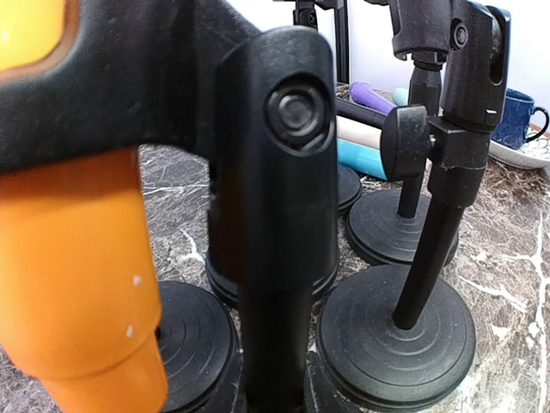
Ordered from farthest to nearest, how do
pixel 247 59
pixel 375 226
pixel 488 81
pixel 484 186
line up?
pixel 484 186, pixel 375 226, pixel 488 81, pixel 247 59

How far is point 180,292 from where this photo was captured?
0.21m

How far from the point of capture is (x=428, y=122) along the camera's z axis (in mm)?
82

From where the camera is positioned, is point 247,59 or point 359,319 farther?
point 359,319

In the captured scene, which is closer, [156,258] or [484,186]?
[156,258]

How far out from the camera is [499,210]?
0.860 ft

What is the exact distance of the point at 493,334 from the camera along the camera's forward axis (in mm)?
156

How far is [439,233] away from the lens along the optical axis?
0.365 ft

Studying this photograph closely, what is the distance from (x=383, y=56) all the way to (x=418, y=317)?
0.78 metres

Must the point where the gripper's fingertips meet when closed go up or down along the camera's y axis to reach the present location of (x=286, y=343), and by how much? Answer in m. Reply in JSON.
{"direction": "up", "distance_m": 0.024}

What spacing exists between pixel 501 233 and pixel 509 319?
4.26 inches

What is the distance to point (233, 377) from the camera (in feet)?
0.24

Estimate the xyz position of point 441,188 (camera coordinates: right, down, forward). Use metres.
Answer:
(0.066, -0.007, 0.098)

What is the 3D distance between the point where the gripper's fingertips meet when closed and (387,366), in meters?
0.09

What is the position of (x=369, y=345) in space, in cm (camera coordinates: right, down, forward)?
(6.0, 8.1, 15.4)

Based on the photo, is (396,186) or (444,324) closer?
(444,324)

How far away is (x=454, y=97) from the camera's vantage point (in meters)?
0.08

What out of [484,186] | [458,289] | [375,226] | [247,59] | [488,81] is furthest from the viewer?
[484,186]

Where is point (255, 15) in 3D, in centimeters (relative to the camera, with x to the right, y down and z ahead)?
(-2.8, -44.1, 58.0)

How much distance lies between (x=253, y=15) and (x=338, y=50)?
31.5cm

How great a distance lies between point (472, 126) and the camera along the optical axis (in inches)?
3.14

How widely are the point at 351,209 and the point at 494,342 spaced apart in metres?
0.17

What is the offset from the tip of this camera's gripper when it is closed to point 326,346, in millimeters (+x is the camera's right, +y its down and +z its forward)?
(33, 29, 70)

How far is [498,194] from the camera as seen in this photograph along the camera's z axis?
0.29 metres

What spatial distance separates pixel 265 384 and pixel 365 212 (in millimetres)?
215

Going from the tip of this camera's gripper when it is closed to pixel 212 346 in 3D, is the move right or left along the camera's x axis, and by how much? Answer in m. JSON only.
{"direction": "left", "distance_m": 0.037}

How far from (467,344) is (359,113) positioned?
38.6 cm
